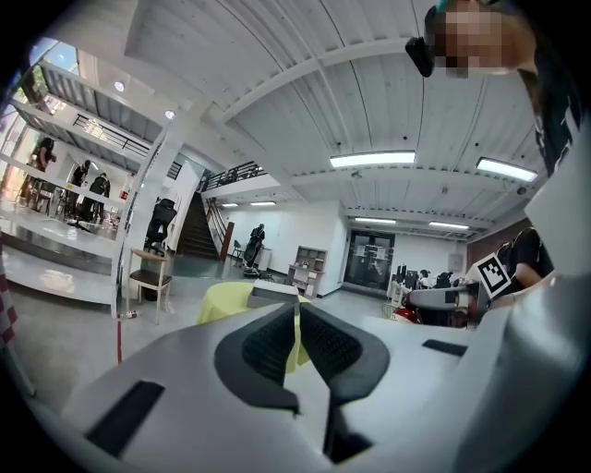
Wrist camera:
- Distance (the yellow-green cloth near (222,300), the spot at (241,247)): 472 cm
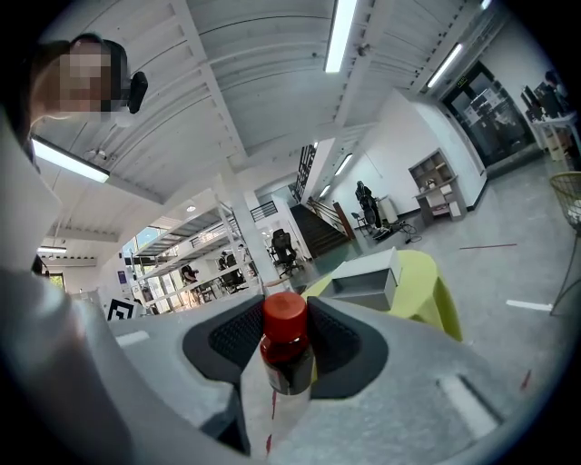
- Distance (the spot at (321,113), the spot at (393,163)): 220 cm
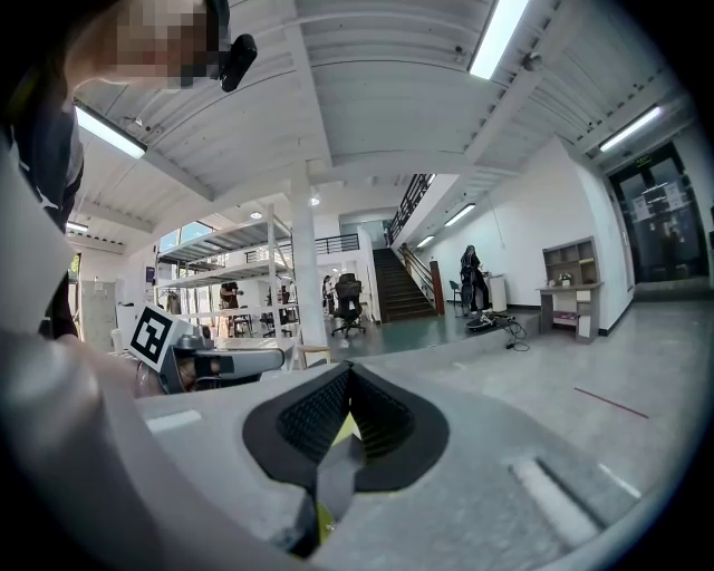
- Distance (the spot at (215,174), the spot at (463,370)): 418 cm
